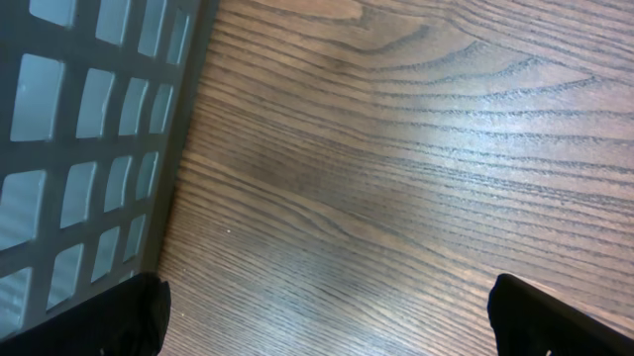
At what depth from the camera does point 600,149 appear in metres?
0.18

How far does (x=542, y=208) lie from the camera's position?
18.7 centimetres

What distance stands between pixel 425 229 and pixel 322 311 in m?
0.09

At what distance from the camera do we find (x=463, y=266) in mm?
199

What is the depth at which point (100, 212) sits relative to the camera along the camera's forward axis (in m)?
0.14

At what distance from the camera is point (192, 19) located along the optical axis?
0.536ft

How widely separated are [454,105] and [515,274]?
109 mm

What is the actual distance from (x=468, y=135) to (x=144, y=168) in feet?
0.59

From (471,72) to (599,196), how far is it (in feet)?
0.33

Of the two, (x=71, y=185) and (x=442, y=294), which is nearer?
(x=71, y=185)

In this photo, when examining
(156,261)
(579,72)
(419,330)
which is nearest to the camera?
(579,72)

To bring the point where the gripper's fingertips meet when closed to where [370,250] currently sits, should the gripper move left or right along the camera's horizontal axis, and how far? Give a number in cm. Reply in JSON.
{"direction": "right", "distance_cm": 3.5}

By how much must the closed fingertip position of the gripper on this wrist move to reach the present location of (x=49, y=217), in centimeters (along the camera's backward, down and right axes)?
(-1.8, -2.0, -9.5)

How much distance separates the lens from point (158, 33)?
0.14m

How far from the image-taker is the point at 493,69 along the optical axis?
18.2 cm

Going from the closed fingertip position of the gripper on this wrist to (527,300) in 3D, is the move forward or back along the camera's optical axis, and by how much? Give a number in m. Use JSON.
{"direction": "back", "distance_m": 0.018}

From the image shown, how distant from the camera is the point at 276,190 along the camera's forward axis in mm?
215

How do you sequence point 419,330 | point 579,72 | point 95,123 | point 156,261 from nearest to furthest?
point 95,123 < point 579,72 < point 419,330 < point 156,261

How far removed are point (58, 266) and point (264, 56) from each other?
6.03 inches

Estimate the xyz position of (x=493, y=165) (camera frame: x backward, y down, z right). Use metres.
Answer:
(-0.189, -0.008, 0.103)

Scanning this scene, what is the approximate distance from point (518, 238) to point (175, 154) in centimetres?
22.4

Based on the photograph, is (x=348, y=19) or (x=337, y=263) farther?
(x=337, y=263)

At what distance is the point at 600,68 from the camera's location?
173 mm

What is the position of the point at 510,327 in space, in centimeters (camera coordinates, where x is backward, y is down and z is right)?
(-8.3, 3.9, 5.0)

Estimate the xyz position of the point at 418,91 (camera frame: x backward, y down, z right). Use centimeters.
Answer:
(-19.1, -5.2, 6.0)

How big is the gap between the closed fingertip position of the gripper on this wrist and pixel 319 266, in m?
0.12

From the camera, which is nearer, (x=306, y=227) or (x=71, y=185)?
(x=71, y=185)
